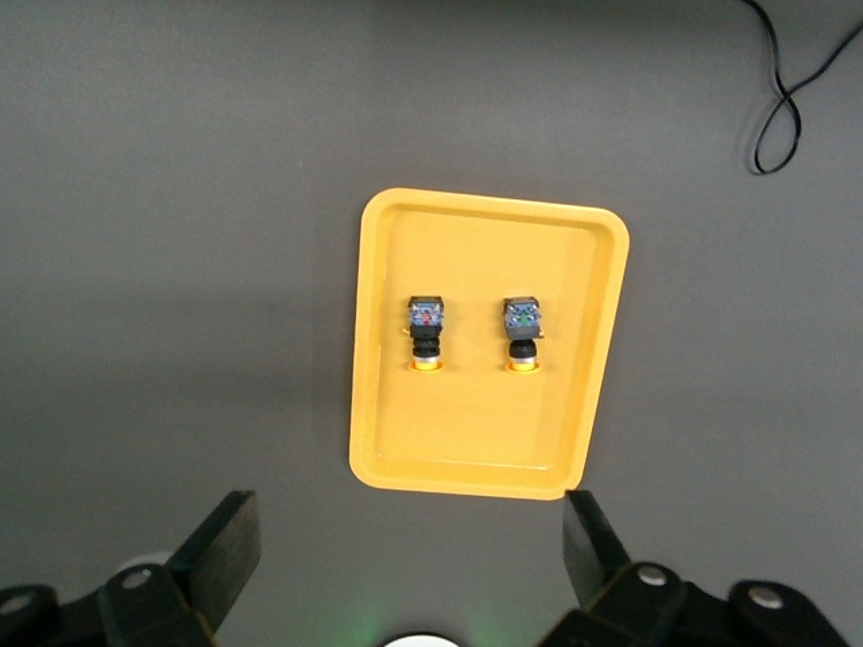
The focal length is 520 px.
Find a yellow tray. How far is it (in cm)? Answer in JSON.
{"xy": [468, 427], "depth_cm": 60.4}
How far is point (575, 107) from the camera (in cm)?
50.3
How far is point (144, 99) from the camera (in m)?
0.497
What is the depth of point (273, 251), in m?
0.541
